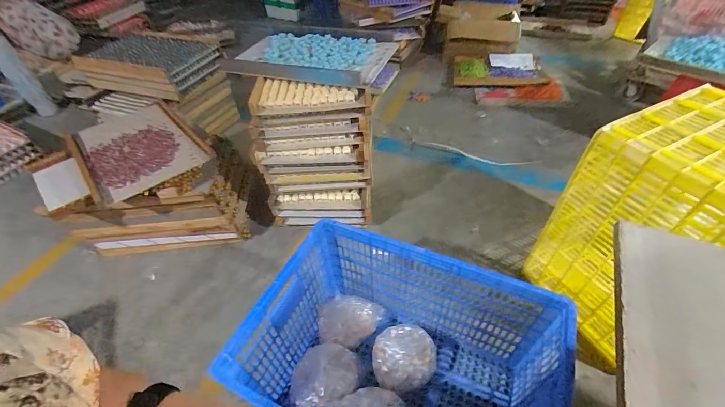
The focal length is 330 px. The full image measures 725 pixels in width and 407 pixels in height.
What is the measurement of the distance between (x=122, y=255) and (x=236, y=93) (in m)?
1.08

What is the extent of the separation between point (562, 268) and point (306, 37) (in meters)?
1.19

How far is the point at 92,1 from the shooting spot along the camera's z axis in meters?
2.05

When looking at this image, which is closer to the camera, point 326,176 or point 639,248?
point 639,248

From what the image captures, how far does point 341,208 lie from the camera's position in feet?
4.26

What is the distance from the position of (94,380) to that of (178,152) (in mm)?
1031

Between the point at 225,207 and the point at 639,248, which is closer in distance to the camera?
the point at 639,248

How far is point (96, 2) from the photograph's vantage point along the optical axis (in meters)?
2.08

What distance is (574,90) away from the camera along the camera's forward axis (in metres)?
1.93

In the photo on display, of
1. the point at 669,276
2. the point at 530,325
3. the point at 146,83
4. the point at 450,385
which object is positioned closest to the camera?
the point at 669,276

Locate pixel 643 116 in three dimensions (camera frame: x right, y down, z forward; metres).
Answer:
(0.695, -0.214, 0.813)

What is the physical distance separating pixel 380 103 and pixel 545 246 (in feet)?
4.24

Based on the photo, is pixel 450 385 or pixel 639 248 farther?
pixel 450 385

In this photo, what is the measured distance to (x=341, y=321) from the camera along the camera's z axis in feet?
3.23

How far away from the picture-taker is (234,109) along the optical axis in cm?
177.3

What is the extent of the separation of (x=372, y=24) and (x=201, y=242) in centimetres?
165.5

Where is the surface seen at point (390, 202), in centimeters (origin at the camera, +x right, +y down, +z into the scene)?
(12.7, -0.3, 147.9)

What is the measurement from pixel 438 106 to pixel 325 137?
3.308 feet

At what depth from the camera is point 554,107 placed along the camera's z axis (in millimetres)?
1952

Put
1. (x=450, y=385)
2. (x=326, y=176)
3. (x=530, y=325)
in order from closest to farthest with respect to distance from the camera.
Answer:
(x=530, y=325), (x=450, y=385), (x=326, y=176)

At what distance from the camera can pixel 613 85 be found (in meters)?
1.85

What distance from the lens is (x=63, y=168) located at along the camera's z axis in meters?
1.09

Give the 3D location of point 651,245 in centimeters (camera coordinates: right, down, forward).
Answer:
(37.4, 5.5, 42.5)
